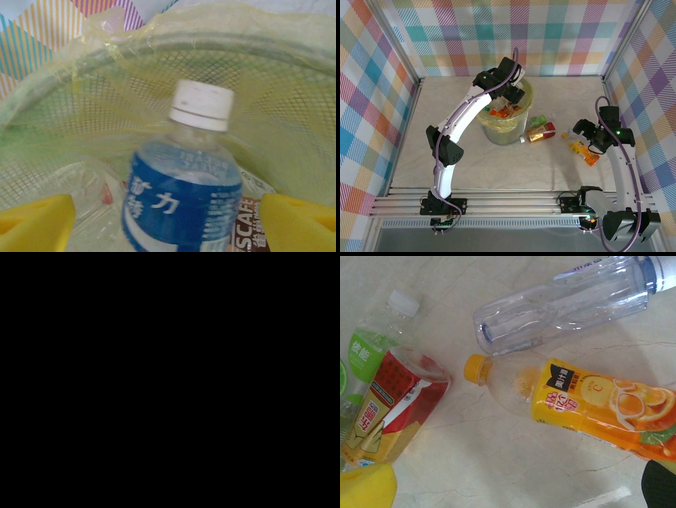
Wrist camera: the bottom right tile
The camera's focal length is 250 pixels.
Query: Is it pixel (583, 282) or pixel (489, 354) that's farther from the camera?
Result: Pixel (489, 354).
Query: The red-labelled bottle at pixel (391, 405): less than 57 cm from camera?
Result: Yes.
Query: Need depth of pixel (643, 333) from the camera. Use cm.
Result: 23.9 cm.
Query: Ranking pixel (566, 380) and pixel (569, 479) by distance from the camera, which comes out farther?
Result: Pixel (569, 479).
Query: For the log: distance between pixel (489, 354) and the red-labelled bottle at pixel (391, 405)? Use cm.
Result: 11.4 cm.
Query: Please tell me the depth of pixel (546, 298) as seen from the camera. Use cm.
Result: 22.6 cm.
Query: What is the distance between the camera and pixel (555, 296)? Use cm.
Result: 22.4 cm.
